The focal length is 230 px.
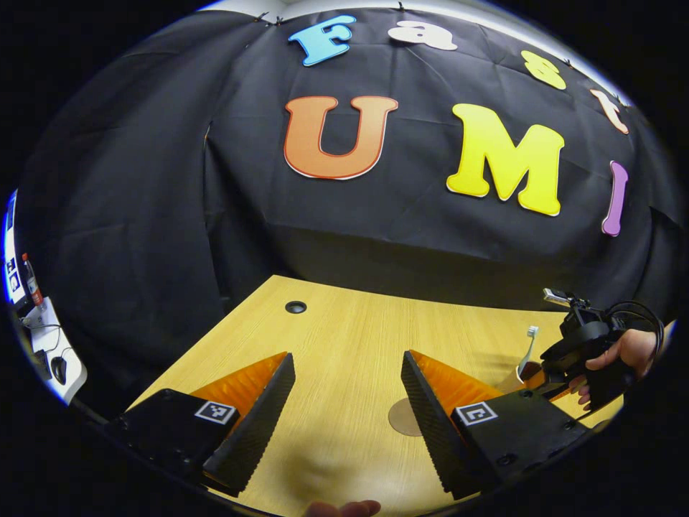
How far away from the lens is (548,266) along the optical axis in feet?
1.594

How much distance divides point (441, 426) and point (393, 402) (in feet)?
0.947

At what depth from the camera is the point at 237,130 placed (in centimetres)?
52.9

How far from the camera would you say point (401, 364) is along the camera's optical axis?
1.219ft

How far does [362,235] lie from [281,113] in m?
0.475

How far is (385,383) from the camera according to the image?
32.4cm

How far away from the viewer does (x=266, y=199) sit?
23.82 inches

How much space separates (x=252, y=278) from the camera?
72.0cm

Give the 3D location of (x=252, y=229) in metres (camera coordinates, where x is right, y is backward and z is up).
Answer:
(-0.283, -0.660, 0.102)

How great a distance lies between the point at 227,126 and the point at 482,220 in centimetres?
78.7

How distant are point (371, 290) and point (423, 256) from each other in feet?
0.593

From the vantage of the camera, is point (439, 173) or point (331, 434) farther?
point (439, 173)

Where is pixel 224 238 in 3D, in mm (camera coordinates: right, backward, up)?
(-397, -683, 78)

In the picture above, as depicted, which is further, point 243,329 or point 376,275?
point 376,275

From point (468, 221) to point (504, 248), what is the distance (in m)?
0.138

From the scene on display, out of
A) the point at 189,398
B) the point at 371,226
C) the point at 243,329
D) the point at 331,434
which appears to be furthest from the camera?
the point at 371,226

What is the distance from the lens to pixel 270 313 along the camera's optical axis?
48.8 centimetres

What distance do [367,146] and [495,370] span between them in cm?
65.3

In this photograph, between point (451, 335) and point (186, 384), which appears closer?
point (186, 384)

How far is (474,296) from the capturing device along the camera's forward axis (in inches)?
22.69

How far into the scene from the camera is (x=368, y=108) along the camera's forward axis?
48.0 centimetres

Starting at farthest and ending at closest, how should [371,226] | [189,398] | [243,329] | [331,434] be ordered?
1. [371,226]
2. [243,329]
3. [331,434]
4. [189,398]

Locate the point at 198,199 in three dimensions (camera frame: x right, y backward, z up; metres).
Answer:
(-0.447, -0.578, 0.206)
